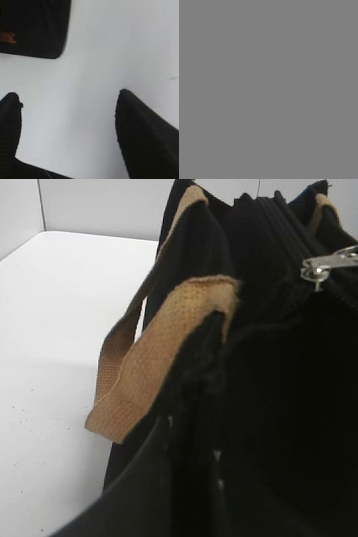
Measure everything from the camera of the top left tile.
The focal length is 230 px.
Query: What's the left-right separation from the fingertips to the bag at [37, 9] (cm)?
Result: left by 3.4 cm
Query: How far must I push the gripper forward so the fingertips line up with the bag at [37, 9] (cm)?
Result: 18.0 cm
